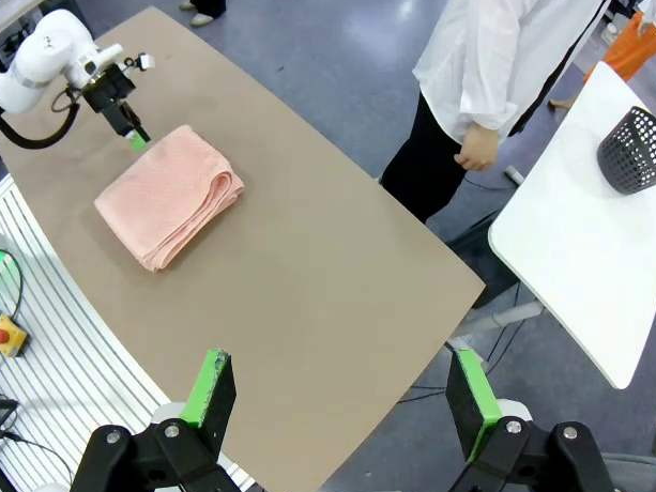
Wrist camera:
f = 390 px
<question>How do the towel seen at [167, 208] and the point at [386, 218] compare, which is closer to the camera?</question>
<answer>the towel seen at [167, 208]</answer>
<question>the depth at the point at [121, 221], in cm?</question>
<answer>roughly 64.9cm</answer>
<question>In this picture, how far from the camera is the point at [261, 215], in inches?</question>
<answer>roughly 29.6in</answer>
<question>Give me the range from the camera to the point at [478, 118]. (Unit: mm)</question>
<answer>roughly 685mm</answer>
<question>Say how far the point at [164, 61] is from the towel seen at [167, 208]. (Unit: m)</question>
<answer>roughly 0.453m</answer>
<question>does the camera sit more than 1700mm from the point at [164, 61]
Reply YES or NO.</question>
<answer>NO</answer>
